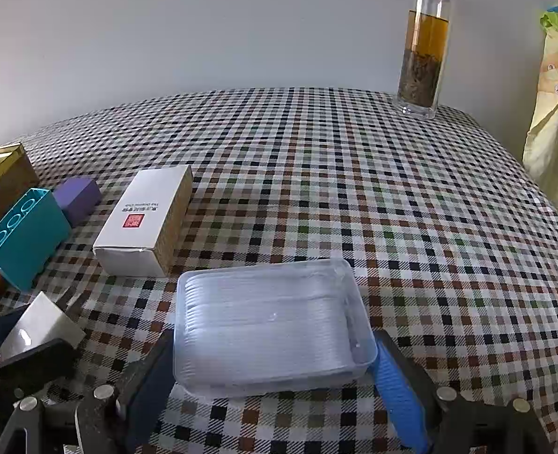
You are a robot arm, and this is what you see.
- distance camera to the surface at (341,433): 3.2in.
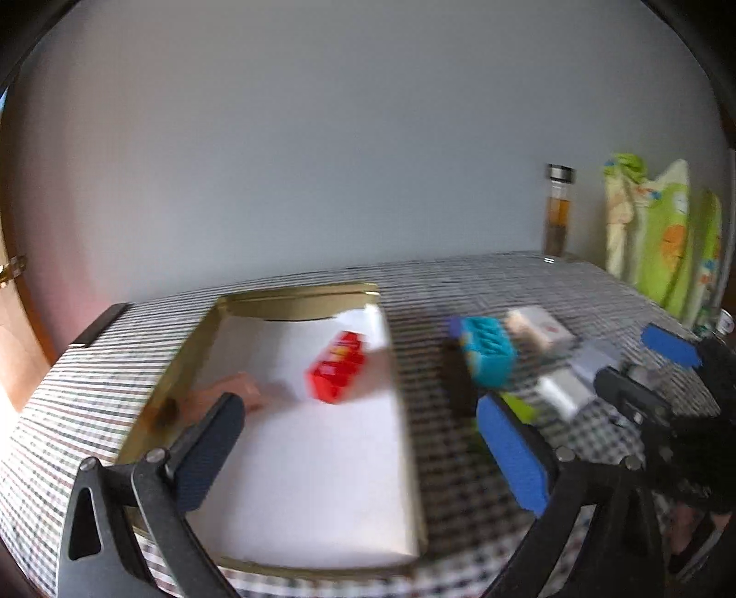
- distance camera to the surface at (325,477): 6.2in.
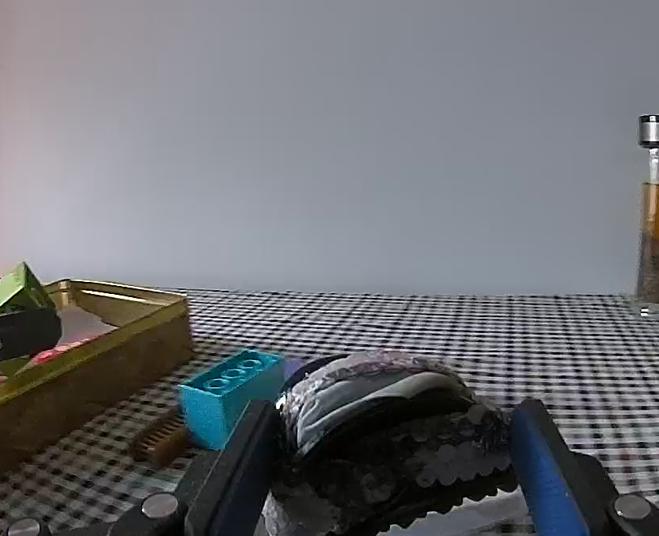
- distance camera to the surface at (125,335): 12.0in.
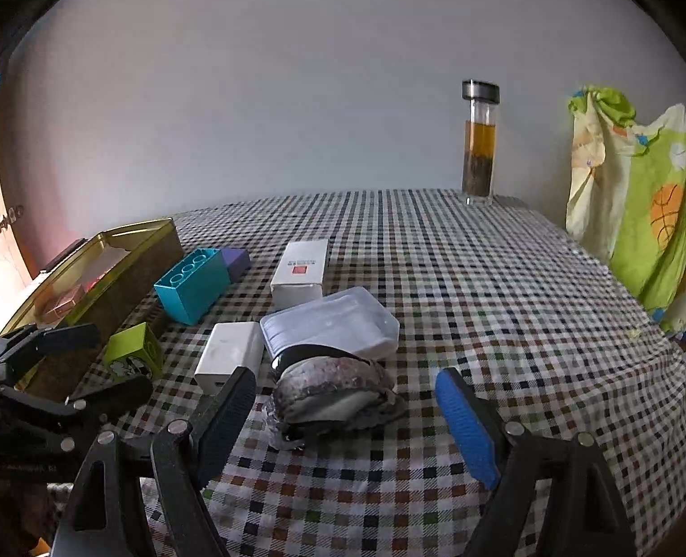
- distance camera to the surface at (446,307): 7.4in.
